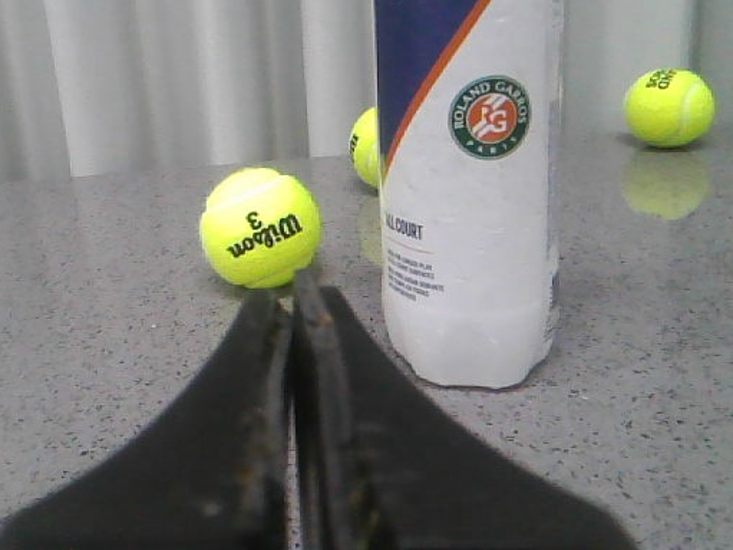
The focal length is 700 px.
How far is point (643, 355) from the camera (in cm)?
30.7
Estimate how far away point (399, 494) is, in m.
0.062
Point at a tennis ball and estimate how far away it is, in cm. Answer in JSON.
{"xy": [261, 218], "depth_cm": 37.0}
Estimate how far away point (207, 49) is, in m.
0.652
